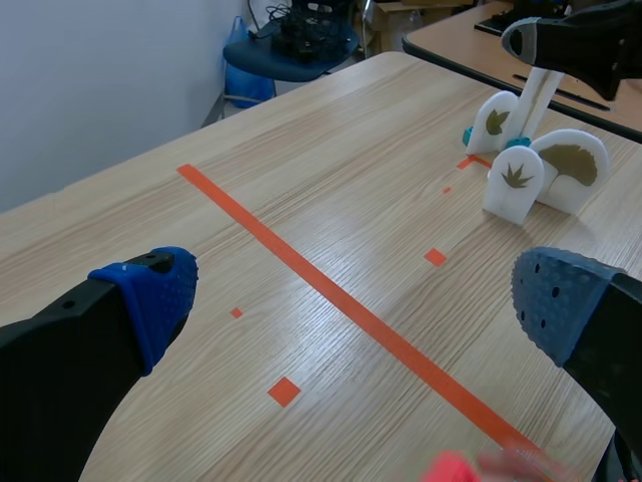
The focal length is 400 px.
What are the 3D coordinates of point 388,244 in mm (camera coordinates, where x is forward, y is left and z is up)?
(443, -71, 5)

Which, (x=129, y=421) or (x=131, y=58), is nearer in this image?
(x=129, y=421)

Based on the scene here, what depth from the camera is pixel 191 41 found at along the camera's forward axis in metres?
1.54

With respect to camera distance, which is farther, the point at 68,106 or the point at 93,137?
the point at 93,137

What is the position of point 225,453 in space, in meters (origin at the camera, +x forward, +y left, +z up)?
(0.293, 0.075, -0.153)

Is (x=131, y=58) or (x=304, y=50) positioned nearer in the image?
(x=131, y=58)

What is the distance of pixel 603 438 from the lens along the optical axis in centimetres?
30.9

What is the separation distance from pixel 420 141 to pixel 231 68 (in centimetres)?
162.5

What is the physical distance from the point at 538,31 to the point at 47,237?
546 mm

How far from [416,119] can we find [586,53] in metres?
0.29

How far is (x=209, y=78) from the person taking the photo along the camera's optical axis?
1.76 meters

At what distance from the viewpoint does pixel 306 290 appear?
15.58 inches

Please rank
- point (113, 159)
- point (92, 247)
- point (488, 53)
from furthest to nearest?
point (113, 159) → point (488, 53) → point (92, 247)

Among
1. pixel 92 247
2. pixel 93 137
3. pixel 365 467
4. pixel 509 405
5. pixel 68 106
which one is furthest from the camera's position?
pixel 93 137

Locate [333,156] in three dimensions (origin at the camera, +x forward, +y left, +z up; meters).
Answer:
(0.552, -0.012, 0.130)

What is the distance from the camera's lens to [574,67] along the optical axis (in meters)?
0.36

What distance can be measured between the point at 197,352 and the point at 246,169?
0.27 m

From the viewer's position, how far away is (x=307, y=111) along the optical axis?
2.072 feet

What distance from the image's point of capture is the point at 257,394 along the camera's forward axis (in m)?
0.32

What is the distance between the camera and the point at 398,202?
1.613ft

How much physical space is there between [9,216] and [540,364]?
0.59m

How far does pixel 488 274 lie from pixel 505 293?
0.089 ft

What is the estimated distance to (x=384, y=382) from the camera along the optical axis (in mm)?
335
